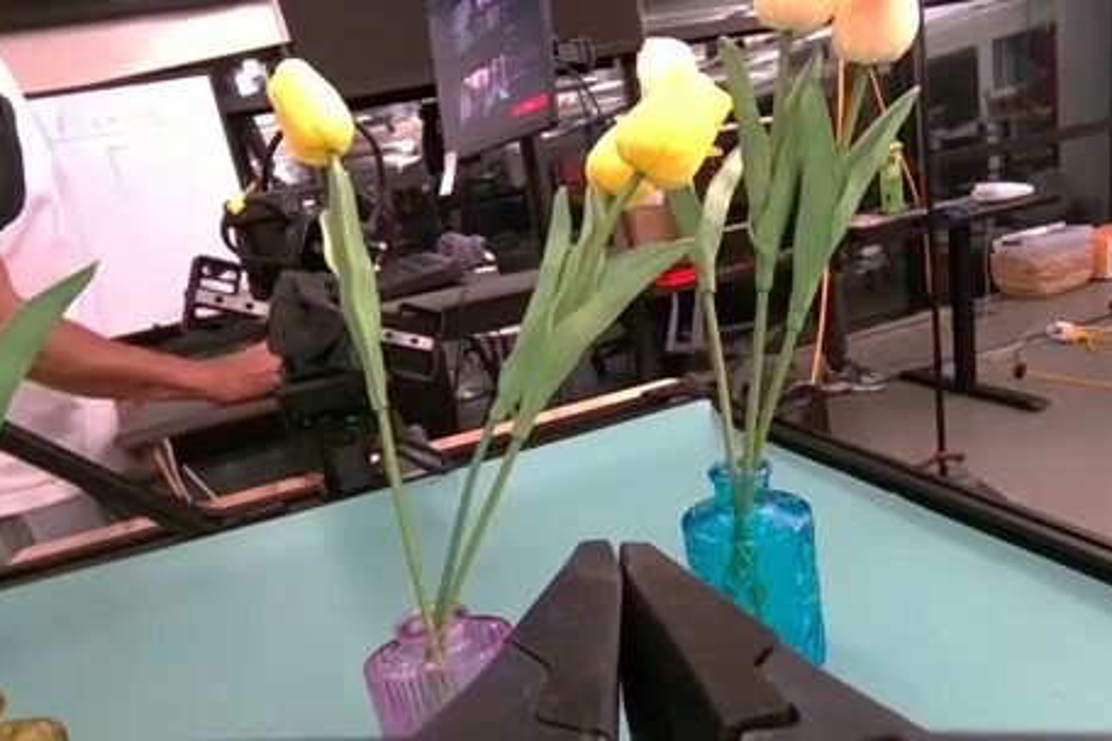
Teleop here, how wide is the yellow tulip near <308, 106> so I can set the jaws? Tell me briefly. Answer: Something like 0.029 m.
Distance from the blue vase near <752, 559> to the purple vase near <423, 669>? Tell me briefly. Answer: It's about 0.159 m.
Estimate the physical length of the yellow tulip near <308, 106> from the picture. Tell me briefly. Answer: It's about 0.046 m long.
